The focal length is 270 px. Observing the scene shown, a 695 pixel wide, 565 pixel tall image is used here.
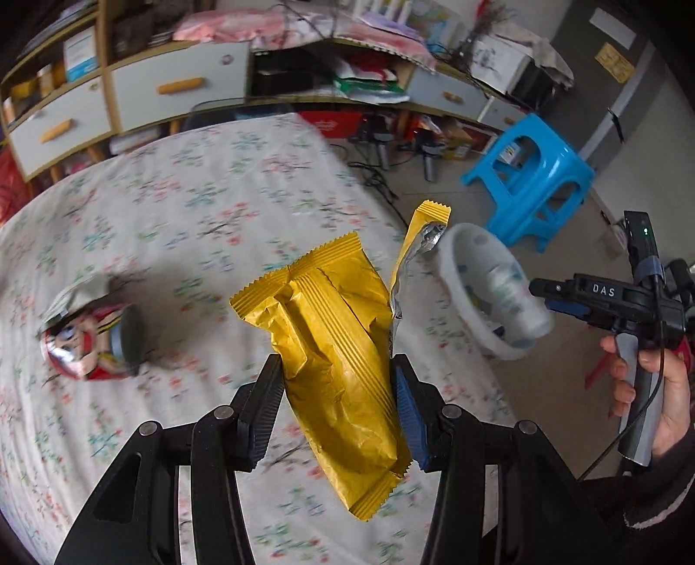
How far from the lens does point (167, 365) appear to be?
0.15 metres

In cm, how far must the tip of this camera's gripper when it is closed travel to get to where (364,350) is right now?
3.1

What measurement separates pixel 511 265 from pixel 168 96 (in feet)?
2.62

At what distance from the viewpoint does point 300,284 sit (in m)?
0.12

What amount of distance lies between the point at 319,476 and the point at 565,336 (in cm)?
103.6

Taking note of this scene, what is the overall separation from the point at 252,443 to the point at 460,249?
0.33 meters

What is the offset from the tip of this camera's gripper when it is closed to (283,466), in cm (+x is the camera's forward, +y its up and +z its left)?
(1.1, -7.7, 3.6)

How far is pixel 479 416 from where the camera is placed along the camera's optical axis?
0.607 ft

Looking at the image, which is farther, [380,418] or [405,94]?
[405,94]

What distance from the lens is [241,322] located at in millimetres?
181

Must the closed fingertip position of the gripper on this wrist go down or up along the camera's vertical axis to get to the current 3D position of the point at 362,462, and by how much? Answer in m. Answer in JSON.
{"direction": "down", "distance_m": 0.035}

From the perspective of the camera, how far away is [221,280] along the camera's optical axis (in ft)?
0.63

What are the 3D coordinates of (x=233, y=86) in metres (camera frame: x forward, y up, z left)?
(0.478, 0.514, 0.268)

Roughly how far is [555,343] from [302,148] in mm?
953

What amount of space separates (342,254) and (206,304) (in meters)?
0.12

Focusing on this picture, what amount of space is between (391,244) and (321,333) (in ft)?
0.54

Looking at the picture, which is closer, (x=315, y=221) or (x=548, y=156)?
(x=315, y=221)

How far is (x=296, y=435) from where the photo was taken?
15.4cm

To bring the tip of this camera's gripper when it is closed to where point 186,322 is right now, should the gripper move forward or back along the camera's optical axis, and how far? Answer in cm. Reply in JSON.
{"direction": "forward", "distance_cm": 3.9}

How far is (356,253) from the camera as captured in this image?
12.4 cm

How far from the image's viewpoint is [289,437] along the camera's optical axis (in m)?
0.15

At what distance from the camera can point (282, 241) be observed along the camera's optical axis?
0.725ft

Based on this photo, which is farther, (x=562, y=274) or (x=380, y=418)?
(x=562, y=274)

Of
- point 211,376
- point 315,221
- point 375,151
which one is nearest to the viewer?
point 211,376

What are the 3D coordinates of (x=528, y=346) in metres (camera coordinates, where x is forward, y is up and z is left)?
(0.245, -0.062, -0.216)

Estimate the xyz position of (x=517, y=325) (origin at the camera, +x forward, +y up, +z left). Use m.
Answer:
(0.299, -0.045, -0.238)

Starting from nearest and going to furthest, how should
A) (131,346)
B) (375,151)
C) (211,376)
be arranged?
(131,346) → (211,376) → (375,151)
